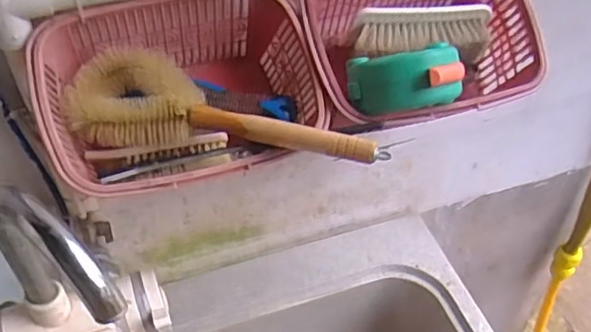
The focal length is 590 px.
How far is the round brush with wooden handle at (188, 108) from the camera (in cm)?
45.3
